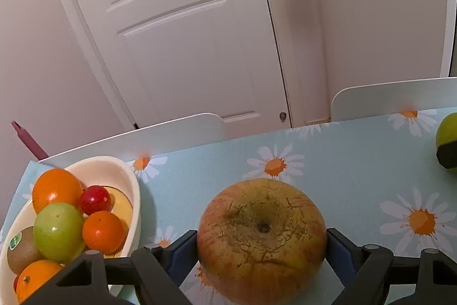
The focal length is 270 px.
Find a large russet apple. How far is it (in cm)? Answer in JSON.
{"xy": [261, 241], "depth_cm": 12.0}
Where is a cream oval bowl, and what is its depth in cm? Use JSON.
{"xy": [126, 180], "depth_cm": 22.6}
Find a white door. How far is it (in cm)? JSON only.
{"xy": [178, 21], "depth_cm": 92.9}
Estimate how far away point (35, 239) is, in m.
0.167
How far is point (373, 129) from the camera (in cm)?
24.6
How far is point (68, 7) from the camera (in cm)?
77.8
